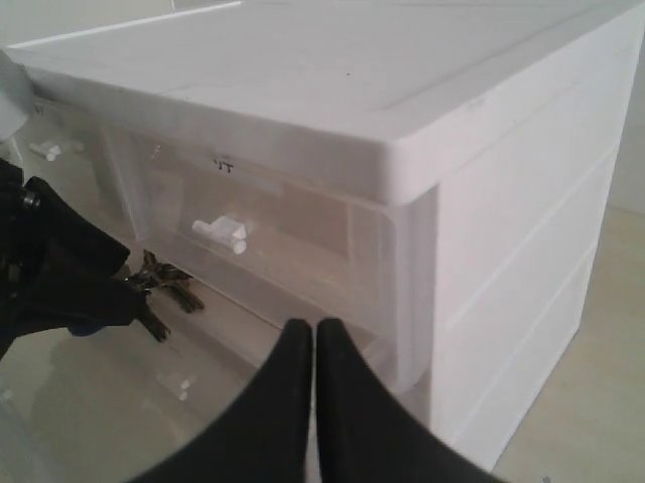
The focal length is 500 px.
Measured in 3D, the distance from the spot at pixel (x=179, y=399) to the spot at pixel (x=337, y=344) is 27.7 centimeters.
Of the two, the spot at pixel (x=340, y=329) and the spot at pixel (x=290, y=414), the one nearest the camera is the spot at pixel (x=290, y=414).
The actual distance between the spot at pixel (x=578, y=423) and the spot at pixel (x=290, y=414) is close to 31.4 centimeters.
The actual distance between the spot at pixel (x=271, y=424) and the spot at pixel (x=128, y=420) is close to 31.1 centimeters.
